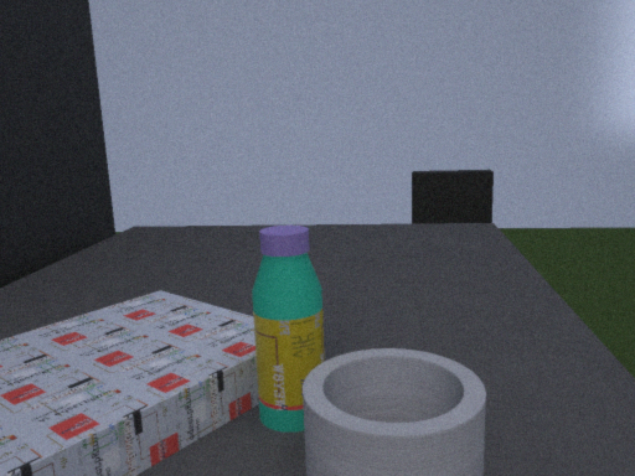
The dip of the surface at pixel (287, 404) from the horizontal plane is 89 degrees.
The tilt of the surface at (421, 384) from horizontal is 90 degrees.
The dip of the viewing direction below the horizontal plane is 13 degrees.
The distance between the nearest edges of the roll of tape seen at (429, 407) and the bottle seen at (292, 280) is 0.01m.
